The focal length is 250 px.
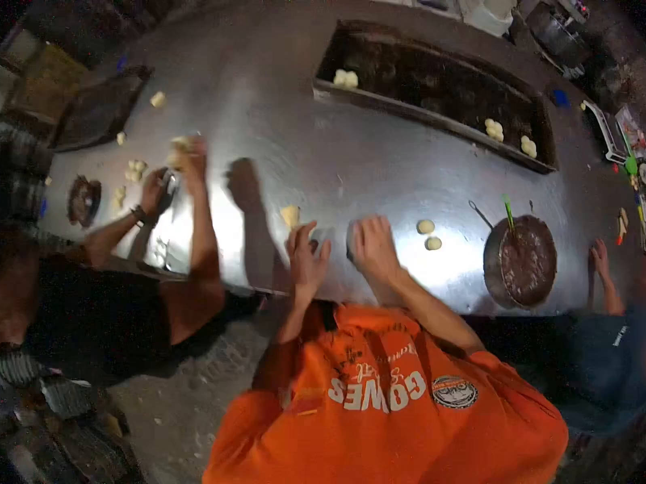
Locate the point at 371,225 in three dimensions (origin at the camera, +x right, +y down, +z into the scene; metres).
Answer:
(0.100, -0.034, 0.508)

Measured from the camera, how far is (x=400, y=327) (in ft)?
1.254

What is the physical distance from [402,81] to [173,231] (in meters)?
0.775

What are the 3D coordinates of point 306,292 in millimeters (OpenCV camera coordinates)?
(-30, 92, 446)

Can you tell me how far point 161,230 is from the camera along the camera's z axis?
1.965ft

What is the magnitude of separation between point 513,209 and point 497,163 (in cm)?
14.5

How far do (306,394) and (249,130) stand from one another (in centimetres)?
63.2

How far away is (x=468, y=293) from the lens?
21.30 inches

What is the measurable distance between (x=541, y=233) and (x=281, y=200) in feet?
2.416

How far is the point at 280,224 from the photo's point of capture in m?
0.569

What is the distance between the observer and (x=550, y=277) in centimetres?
51.0

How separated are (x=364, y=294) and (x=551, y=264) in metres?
0.605

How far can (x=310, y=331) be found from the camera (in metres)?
0.472

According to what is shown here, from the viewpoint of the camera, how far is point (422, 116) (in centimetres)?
57.5

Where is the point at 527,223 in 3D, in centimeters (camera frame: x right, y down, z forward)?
(55.7, -5.6, 50.8)

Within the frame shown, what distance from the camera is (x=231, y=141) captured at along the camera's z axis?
0.617m

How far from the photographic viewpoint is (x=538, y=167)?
544 mm
